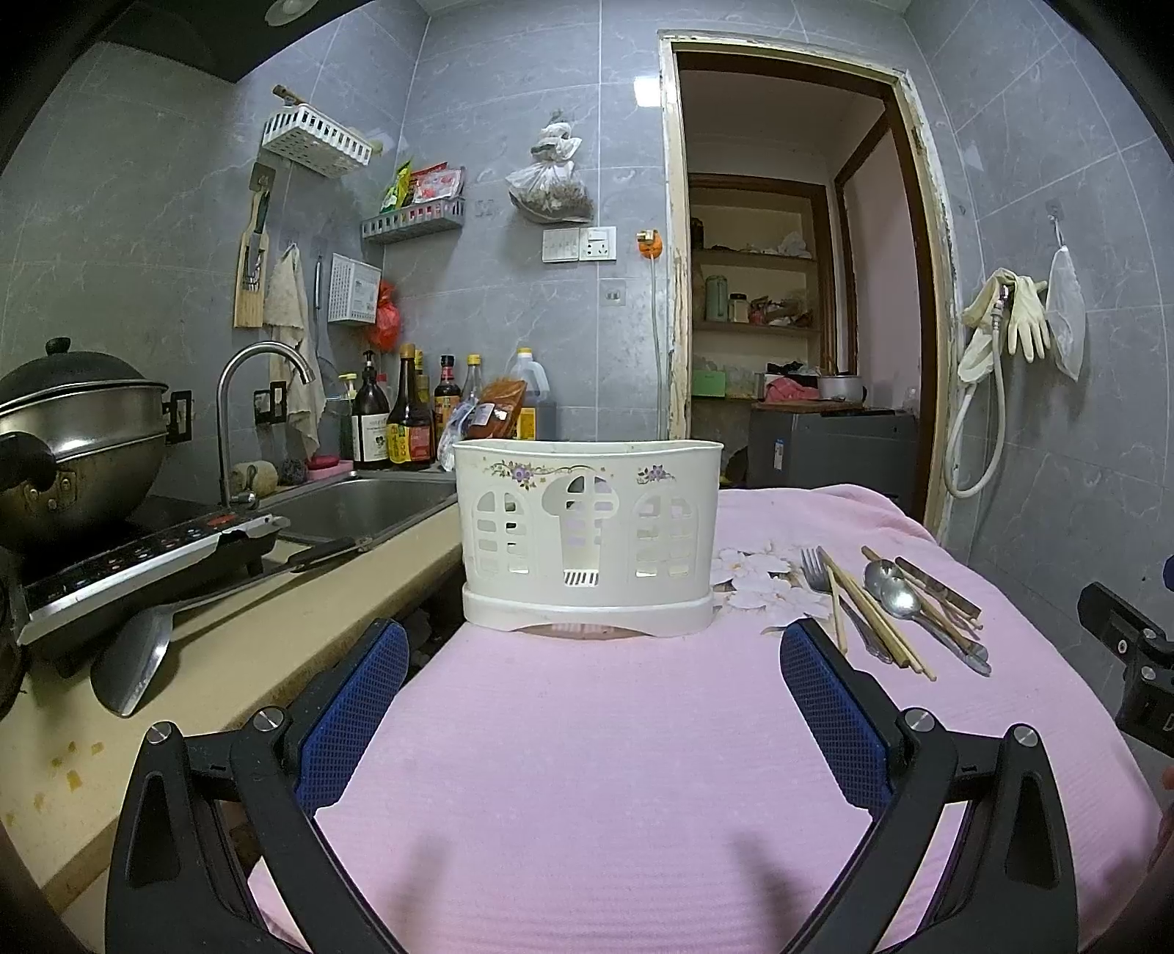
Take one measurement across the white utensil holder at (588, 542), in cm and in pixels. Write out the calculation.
Actual size ≈ 17.7 cm
Edges: (461, 538), (714, 539)
Size in the image = √((714 - 461)² + (539 - 538)²) = 253 px
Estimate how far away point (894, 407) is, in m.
1.43
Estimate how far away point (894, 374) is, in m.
1.42
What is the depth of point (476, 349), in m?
1.02
